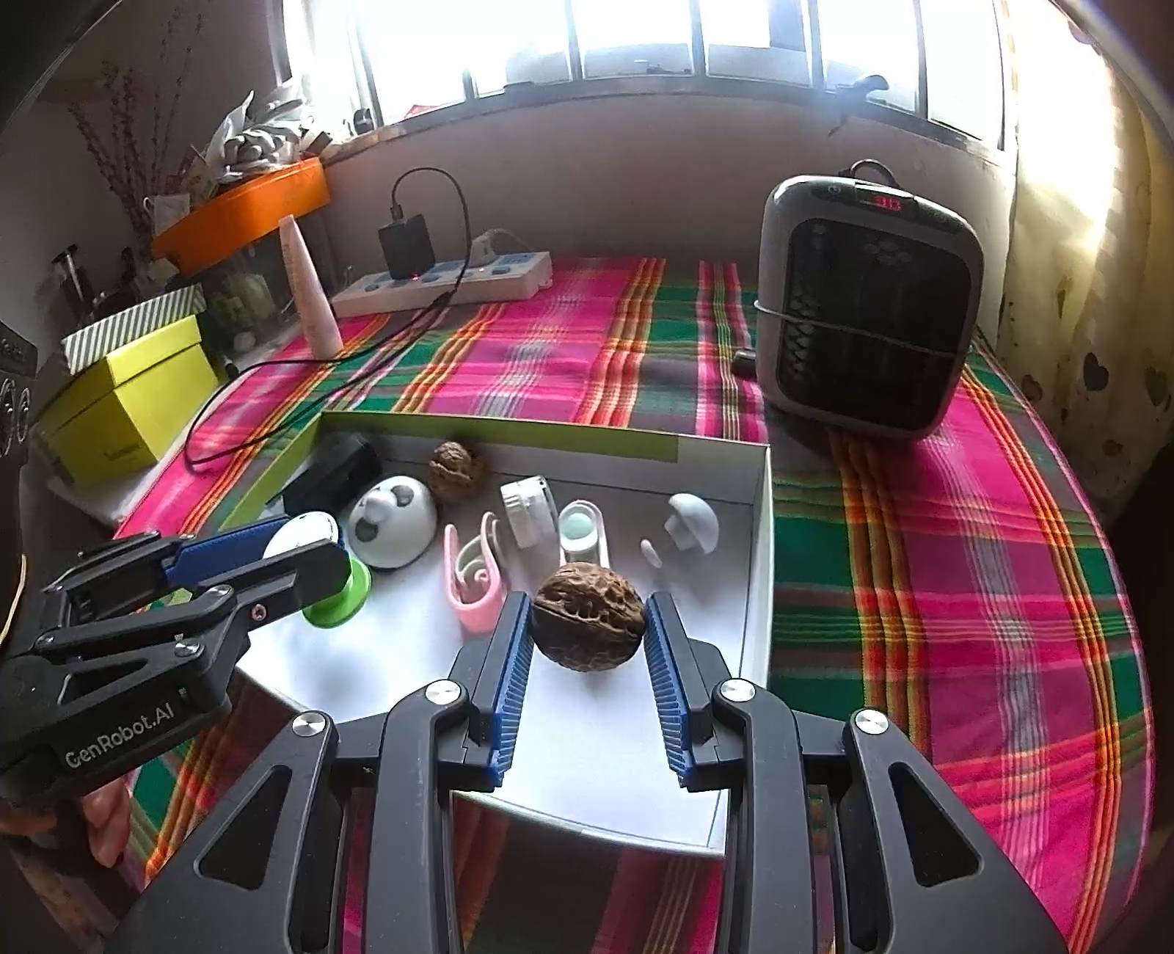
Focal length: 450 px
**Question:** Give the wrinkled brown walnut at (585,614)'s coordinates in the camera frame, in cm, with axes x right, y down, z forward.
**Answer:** (0.0, 3.0, 10.8)

